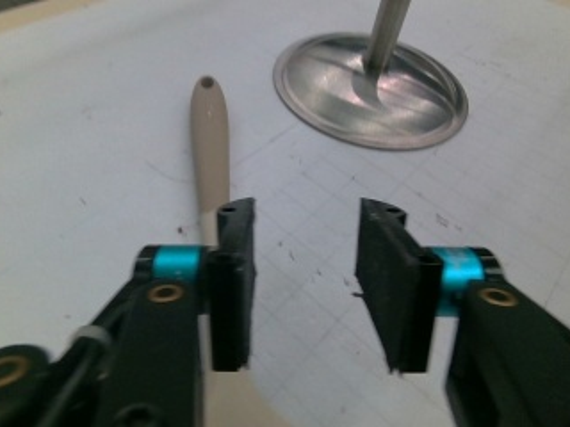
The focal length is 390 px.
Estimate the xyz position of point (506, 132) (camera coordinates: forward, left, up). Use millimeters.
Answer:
(285, -160, 59)

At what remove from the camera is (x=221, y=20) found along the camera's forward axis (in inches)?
13.42

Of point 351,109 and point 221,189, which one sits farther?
point 351,109

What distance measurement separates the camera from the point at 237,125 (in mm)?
257

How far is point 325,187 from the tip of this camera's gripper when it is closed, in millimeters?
121

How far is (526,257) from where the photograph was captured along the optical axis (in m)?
0.22

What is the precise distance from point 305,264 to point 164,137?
122 millimetres

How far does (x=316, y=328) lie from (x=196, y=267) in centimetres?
10.9

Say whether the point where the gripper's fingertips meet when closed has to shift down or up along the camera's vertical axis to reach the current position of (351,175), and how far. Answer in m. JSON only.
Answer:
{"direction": "up", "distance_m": 0.031}

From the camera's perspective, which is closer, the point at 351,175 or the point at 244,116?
the point at 351,175

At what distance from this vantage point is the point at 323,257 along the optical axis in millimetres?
201

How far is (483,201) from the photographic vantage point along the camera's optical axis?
23.8cm

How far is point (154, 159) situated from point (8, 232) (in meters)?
0.09

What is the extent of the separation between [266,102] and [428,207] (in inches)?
5.18

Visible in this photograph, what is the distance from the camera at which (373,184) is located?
0.778 ft

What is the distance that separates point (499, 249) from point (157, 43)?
11.29 inches

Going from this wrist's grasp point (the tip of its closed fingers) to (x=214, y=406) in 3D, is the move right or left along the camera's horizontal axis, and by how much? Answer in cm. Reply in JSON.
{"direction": "left", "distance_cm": 3.3}

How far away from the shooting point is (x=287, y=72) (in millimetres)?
295

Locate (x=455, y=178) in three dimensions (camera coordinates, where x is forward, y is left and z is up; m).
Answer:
(0.248, -0.107, 0.022)

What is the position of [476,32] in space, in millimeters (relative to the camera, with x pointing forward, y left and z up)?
(378, -184, 174)

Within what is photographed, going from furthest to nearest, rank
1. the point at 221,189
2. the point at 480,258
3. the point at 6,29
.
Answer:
the point at 6,29 > the point at 221,189 > the point at 480,258

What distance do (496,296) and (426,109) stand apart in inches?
9.45

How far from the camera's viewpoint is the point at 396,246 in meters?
0.08

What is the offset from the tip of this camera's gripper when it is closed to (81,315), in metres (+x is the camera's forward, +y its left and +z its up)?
(0.054, 0.096, -0.038)

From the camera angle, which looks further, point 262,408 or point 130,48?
point 130,48

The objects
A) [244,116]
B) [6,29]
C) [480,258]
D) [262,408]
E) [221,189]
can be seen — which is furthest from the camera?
[6,29]

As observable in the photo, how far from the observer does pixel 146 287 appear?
7.2 cm
